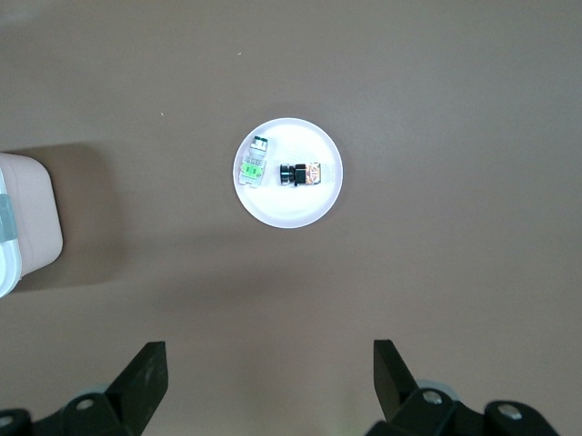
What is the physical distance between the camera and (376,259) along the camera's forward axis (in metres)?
0.624

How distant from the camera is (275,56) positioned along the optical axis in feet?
1.927

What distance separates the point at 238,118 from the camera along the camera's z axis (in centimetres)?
60.3

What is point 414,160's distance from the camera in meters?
0.599

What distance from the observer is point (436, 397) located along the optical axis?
0.102m

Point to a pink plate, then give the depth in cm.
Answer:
(300, 212), 61.5 cm

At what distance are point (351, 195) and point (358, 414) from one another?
41.7 cm

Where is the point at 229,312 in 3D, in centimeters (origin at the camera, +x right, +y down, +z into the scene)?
(-11.6, 17.2, 64.7)

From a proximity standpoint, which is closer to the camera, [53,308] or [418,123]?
[418,123]

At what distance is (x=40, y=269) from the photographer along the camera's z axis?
0.651m

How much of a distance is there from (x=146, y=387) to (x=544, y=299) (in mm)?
708

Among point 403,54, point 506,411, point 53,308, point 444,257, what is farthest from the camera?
point 53,308

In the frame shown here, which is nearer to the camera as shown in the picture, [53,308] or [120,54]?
[120,54]

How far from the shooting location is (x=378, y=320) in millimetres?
638

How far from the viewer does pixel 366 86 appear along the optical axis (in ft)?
1.927

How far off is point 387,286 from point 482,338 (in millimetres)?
200

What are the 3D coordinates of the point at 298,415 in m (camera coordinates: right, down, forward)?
(0.011, 0.376, 0.669)

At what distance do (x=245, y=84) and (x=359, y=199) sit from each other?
277 millimetres
